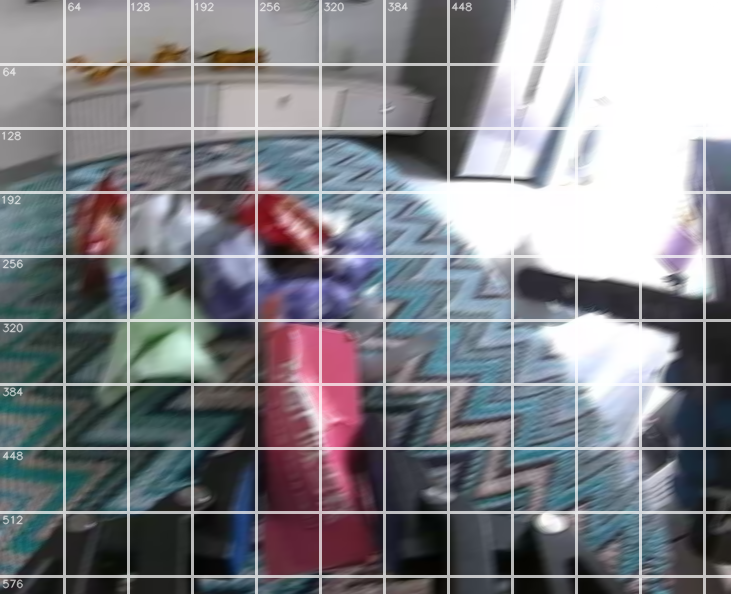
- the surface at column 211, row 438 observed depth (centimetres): 17.1
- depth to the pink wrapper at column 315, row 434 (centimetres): 9.8
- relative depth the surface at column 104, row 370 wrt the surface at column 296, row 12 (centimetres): -122.7
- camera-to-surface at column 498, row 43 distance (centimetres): 146.4
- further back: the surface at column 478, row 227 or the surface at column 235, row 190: surface at column 478, row 227
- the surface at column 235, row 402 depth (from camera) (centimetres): 19.1
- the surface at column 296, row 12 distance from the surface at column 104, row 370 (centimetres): 186.6
